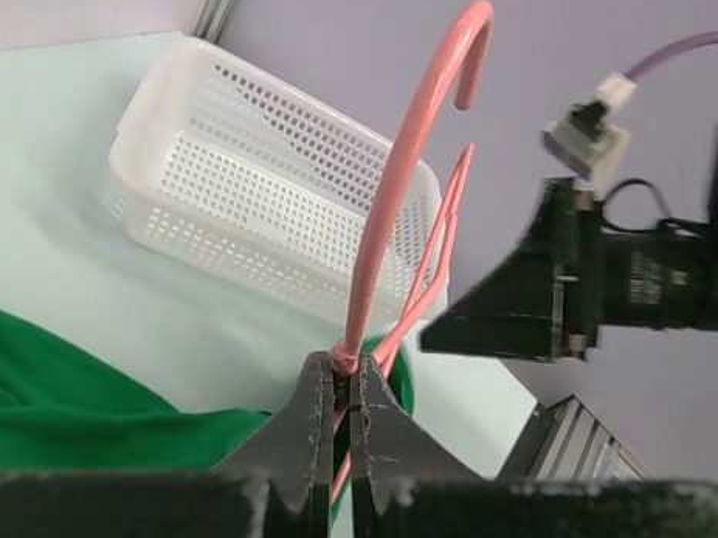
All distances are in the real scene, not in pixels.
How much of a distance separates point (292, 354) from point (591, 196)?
1.167 ft

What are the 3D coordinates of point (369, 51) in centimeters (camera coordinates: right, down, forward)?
(1.4, -27.7, 78.6)

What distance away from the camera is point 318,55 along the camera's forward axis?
825 mm

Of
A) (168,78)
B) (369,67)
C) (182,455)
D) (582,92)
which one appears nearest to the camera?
(182,455)

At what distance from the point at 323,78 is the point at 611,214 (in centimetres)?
41.4

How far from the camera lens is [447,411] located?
0.681 meters

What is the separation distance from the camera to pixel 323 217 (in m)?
0.762

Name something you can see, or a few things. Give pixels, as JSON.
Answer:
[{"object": "hook", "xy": [390, 185]}]

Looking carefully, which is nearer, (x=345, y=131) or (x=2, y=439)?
(x=2, y=439)

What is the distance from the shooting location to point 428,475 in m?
0.076

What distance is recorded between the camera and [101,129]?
0.659 meters

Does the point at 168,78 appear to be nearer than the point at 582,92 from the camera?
Yes

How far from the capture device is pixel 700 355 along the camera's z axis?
724 mm

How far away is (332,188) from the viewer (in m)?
0.783

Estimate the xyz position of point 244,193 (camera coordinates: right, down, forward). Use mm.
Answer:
(-135, -88, 713)

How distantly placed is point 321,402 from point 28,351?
17.07 inches

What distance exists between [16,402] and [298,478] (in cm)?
40.2

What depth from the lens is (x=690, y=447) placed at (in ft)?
2.539
